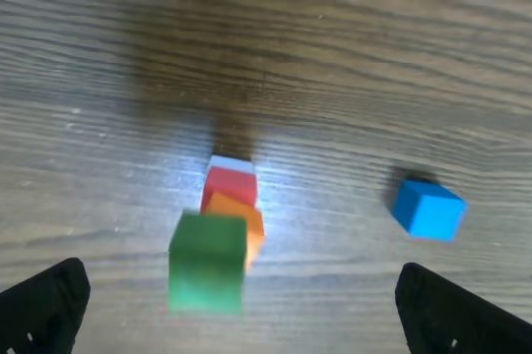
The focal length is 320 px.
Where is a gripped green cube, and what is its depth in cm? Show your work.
Location: (207, 247)
Edges: (204, 310), (209, 214)
Span in pixels = sqrt((209 - 204)^2 + (310 - 214)^2) = 96 px
Real span ≈ 3.4 cm
Depth = focal length * real span / span in pixels = 320 * 3.4 / 96 = 11.3 cm
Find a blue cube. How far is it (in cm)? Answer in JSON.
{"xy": [429, 210], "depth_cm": 18.4}
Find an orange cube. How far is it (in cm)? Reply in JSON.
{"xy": [223, 206], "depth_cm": 14.1}
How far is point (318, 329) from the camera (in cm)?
24.7
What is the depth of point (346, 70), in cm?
18.3
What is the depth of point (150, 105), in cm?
19.2
